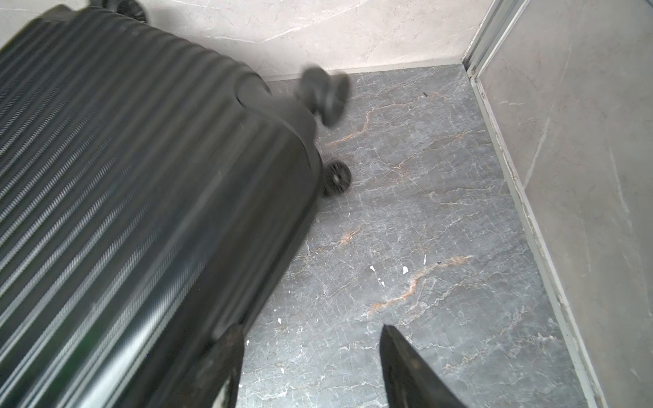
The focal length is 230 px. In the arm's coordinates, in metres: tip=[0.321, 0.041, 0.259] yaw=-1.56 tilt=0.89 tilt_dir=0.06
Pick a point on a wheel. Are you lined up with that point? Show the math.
Wheel: pixel (336, 170)
Where the gripper would land, going straight down: (329, 320)
Offset right in the picture ≈ 0.017 m
Offset up in the picture ≈ 0.221 m
Picture right, in the arm's axes = (cos(yaw), sin(yaw)) = (cos(-1.56), sin(-1.56)) = (0.011, -1.000)
Picture up, in the arm's axes = (-sin(yaw), cos(yaw)) = (1.000, 0.011)
Move = offset right × picture right + offset up × picture up = 0.017 × (0.011, -1.000) + 0.221 × (1.000, 0.011) = (0.221, -0.015) m
Target = tip + move = (0.321, 0.041) + (0.221, -0.015) = (0.542, 0.026) m
Distance to move = √(0.221² + (-0.015)²) = 0.222 m
Lined up (within 0.02 m)? 0.222 ≥ 0.02, so no
